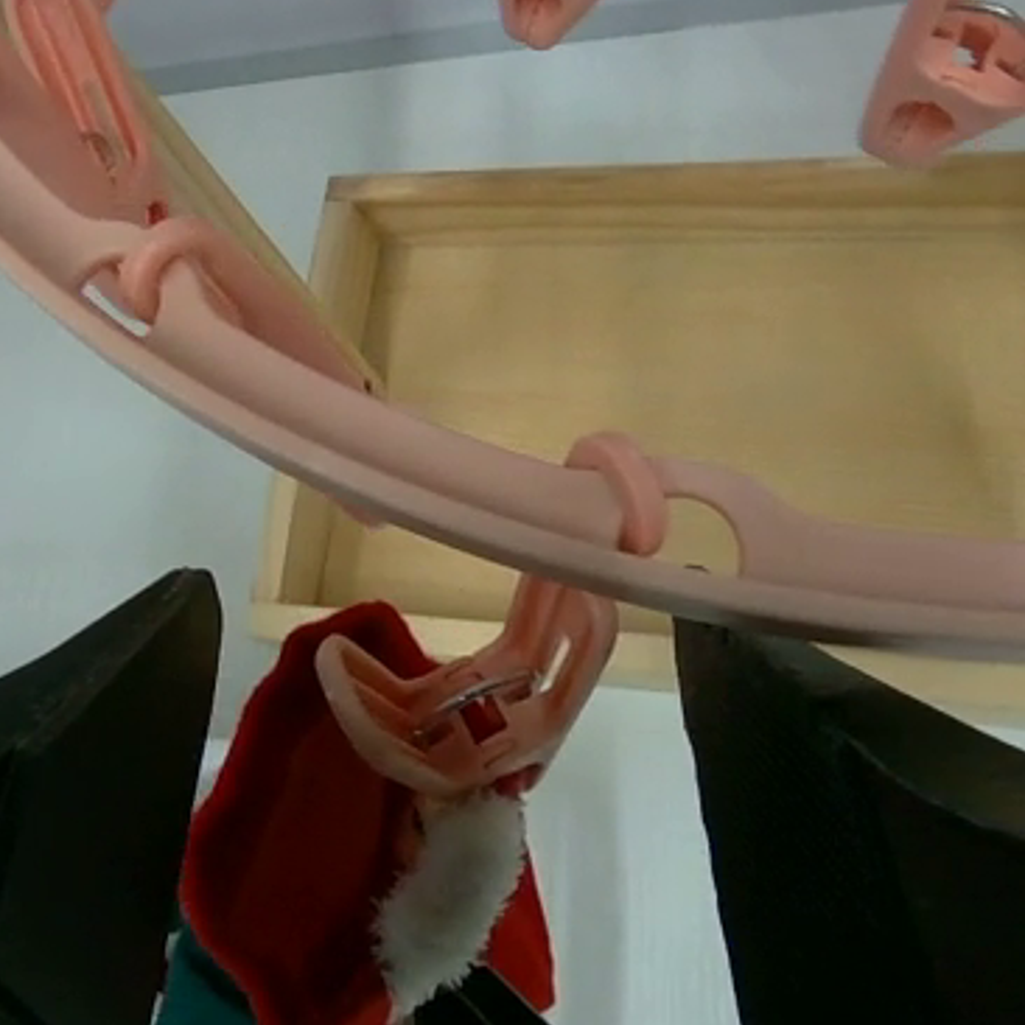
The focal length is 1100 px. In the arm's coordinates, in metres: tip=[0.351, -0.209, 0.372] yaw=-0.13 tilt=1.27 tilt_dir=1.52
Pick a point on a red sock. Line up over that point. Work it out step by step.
Red sock: at (317, 861)
Where the gripper would land: (435, 596)
Error right in the picture ≈ -0.025 m
Error up in the picture ≈ -0.034 m
Picture right, in the arm's axes = (cos(yaw), sin(yaw)) = (cos(-0.13), sin(-0.13)) = (0.992, -0.130)
Picture up, in the arm's axes = (-sin(yaw), cos(yaw)) = (0.130, 0.992)
Move = error right × picture right + error up × picture up = -0.025 × (0.992, -0.130) + (-0.034) × (0.130, 0.992) = (-0.029, -0.030) m
New position = tip + move = (0.351, -0.209) + (-0.029, -0.030) = (0.322, -0.239) m
Length of the move = √((-0.029)² + (-0.030)²) = 0.042 m
Lined up to begin with (within 0.02 m)? 0.042 ≥ 0.02, so no
